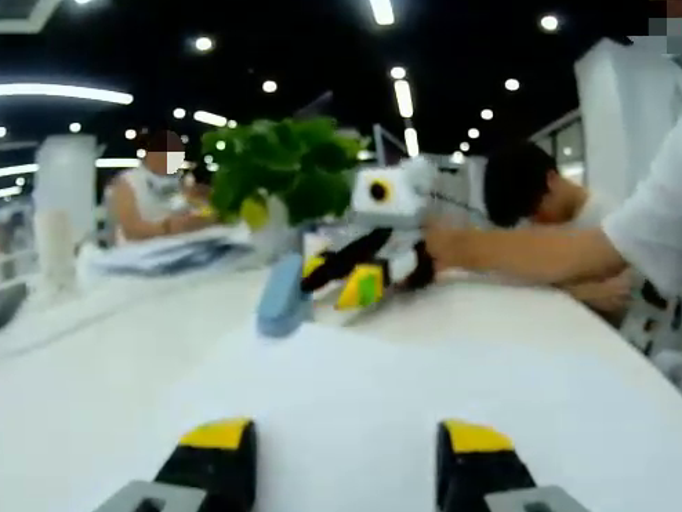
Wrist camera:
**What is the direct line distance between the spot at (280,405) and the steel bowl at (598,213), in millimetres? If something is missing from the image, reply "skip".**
skip

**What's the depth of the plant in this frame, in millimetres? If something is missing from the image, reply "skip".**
about 403 mm

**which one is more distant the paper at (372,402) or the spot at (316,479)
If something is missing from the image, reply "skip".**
the paper at (372,402)

